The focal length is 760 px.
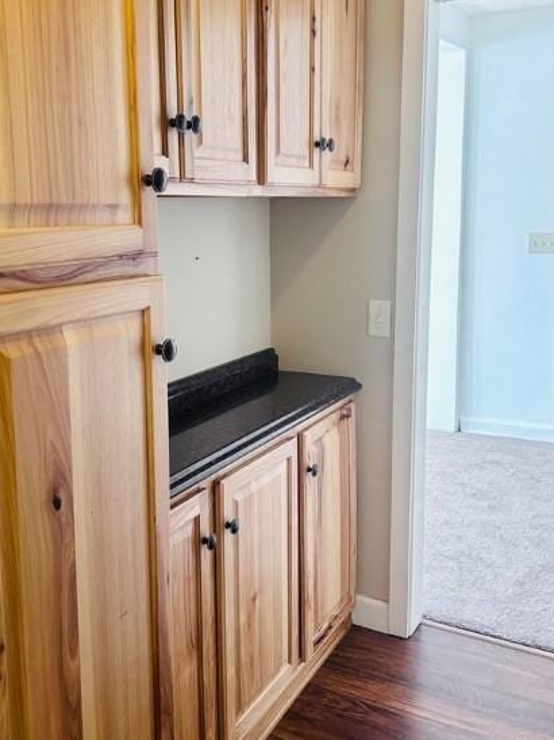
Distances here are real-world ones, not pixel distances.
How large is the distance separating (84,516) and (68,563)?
71mm

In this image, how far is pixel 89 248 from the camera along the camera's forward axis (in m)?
1.14

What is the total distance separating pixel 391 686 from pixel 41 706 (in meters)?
1.59

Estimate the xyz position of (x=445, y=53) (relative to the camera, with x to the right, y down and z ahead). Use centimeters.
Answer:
(99, -186, 442)

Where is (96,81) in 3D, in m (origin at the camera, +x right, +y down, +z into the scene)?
(-0.27, -0.43, 1.11)

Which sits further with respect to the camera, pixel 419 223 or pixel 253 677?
pixel 419 223

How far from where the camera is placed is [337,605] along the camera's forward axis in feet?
8.57

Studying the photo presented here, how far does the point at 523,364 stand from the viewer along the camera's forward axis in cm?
473

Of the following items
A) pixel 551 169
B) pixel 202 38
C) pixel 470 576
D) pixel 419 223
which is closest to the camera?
pixel 202 38

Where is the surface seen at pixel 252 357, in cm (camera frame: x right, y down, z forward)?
(-9, -4, 262)

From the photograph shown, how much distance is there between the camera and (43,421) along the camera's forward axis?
1057 mm

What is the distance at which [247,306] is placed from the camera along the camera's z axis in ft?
8.59

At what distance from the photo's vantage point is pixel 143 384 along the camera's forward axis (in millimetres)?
1278

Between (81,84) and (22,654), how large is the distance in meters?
0.80

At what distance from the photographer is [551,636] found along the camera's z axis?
271cm

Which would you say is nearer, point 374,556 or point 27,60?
point 27,60

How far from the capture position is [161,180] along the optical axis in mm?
1264

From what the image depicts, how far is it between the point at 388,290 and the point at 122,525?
153 cm

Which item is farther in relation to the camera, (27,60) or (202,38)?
(202,38)

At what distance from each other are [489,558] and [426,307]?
129cm

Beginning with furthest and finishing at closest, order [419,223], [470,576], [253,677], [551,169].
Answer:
[551,169] > [470,576] > [419,223] > [253,677]

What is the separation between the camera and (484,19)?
447cm

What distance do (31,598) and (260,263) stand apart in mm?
1773
